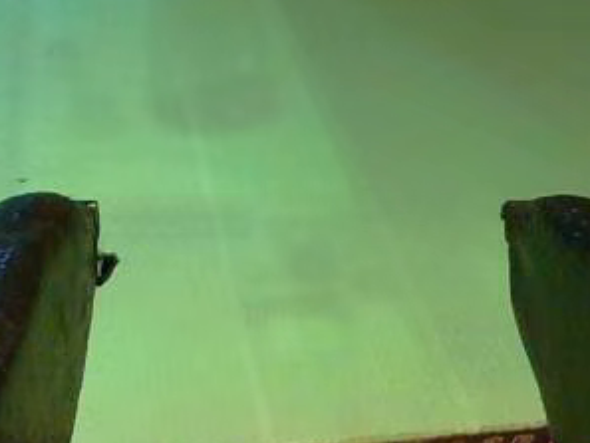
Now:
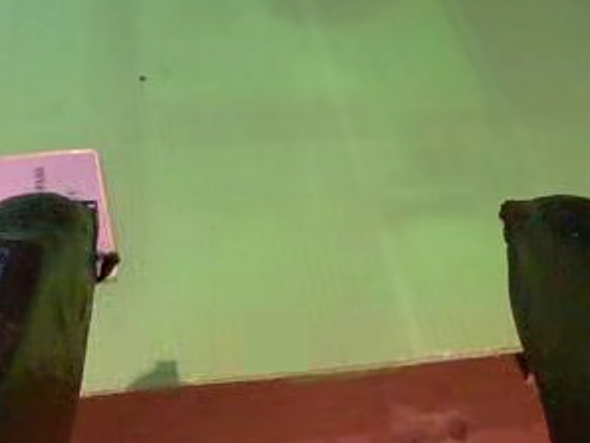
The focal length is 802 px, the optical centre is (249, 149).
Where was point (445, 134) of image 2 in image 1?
[314, 235]
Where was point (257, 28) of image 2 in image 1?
[141, 136]
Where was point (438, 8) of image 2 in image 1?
[318, 121]
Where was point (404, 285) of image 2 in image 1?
[259, 377]
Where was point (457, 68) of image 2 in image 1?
[331, 175]
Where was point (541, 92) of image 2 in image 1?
[410, 198]
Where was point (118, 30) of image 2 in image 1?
[5, 136]
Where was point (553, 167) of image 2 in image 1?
[415, 267]
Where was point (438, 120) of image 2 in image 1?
[308, 222]
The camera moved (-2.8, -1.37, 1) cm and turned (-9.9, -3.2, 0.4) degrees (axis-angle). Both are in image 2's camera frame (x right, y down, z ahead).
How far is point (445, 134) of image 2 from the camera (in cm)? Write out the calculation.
Match in image 1: (314, 235)
Lens distortion: small
Without the rotation = (314, 235) rotated by (9.9, 3.2, -0.4) degrees = (359, 95)
Parallax in x = 359 − 445 = -86 px
Pixels from centre = 359 − 249 = 110 px
Depth = (focal length × move right − pixels from centre × move ahead) ÷ parallax = (802 × (-2.8) − 110 × 1) ÷ (-86) = (-2245.6 − 110) ÷ (-86) = -2355.6 ÷ (-86) = 27.4 cm
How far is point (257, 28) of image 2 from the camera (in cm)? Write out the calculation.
Match in image 1: (141, 136)
Lens distortion: small
Without the rotation = (141, 136) rotated by (9.9, 3.2, -0.4) degrees = (184, -3)
Parallax in x = 184 − 257 = -73 px
Pixels from centre = 184 − 249 = -65 px
Depth = (focal length × move right − pixels from centre × move ahead) ÷ parallax = (802 × (-2.8) − (-65) × 1) ÷ (-73) = (-2245.6 − (-65)) ÷ (-73) = -2180.6 ÷ (-73) = 29.9 cm
